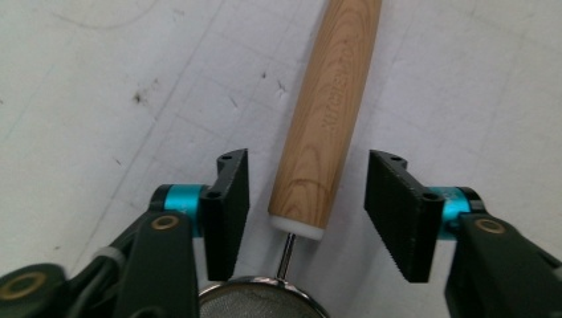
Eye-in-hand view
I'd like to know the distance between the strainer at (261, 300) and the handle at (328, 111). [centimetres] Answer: 7.0 centimeters
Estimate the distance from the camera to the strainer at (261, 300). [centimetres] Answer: 10.2 centimeters
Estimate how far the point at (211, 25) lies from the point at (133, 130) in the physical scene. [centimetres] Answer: 5.6 centimeters
